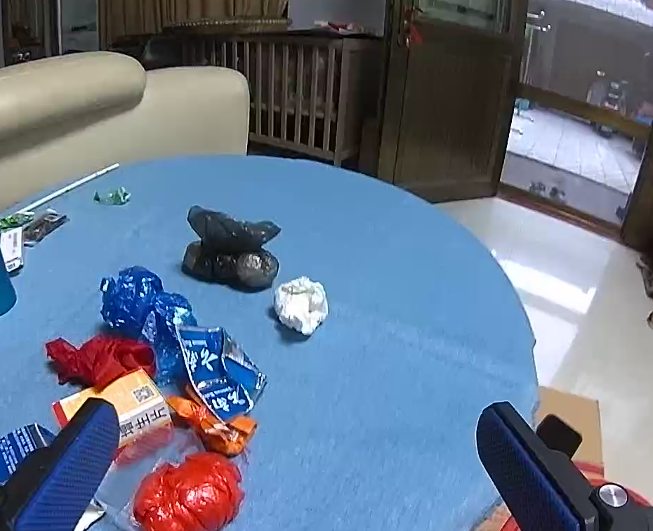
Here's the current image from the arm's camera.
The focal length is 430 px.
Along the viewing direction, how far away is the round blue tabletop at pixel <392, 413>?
35.2 cm.
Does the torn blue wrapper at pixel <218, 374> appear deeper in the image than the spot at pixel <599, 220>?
Nope.
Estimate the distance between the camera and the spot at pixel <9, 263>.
47.1 cm.
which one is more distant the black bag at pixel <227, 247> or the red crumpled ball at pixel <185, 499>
The black bag.
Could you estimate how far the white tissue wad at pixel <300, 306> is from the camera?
42.8 cm.
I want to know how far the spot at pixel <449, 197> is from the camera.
249.6 cm.
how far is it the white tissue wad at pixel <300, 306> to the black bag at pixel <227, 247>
11.5 cm.
